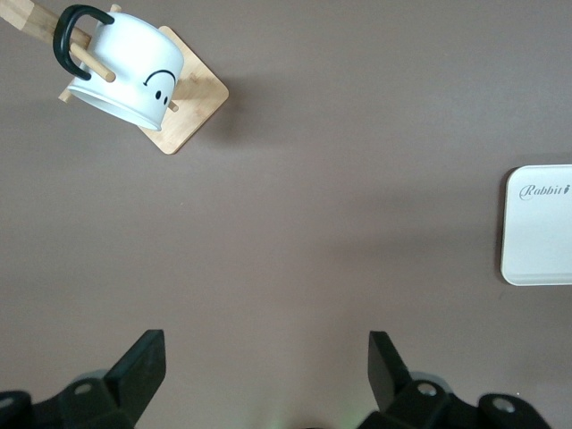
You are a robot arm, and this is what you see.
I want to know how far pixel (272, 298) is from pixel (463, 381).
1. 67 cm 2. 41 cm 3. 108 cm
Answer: 2.
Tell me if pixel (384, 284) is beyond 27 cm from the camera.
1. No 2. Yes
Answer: 2.
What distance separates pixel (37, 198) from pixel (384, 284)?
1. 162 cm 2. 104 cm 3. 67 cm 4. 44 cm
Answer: 3.
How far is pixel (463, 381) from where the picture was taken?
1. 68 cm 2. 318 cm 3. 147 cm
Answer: 1.
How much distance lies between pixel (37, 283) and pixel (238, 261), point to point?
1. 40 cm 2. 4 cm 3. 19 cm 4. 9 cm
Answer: 1.
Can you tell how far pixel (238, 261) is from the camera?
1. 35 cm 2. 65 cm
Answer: 2.
